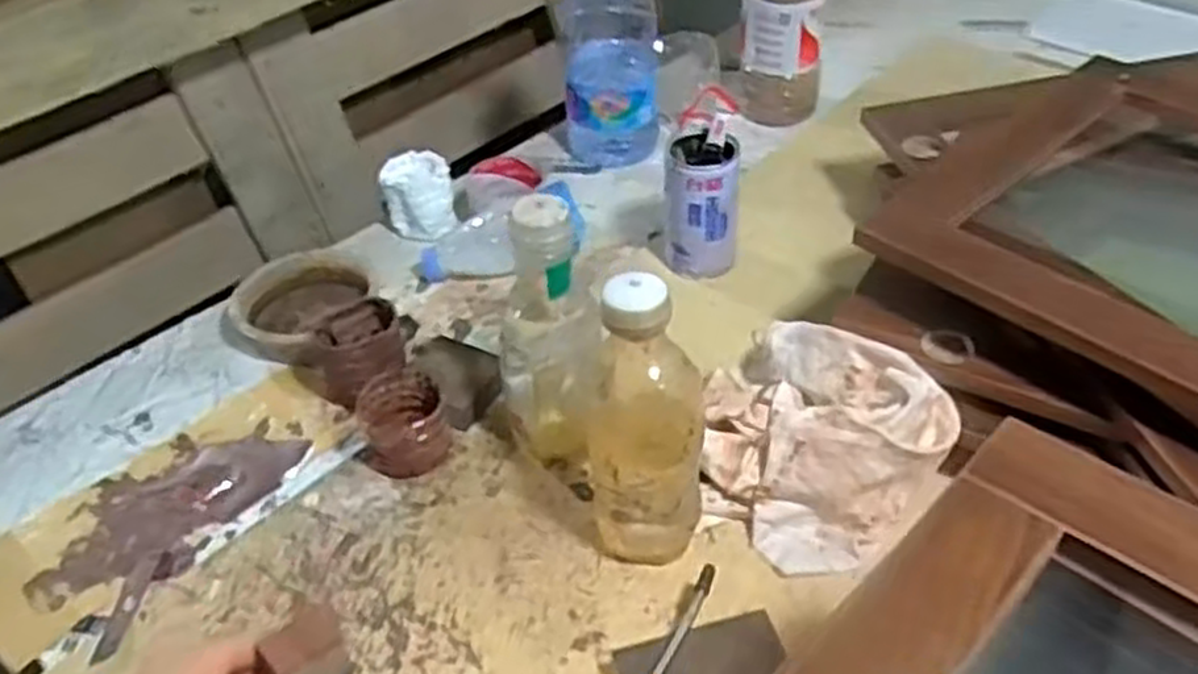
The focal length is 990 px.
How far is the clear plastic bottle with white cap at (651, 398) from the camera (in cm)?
61.7
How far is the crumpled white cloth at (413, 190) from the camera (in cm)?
99.4
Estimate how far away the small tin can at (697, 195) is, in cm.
87.2
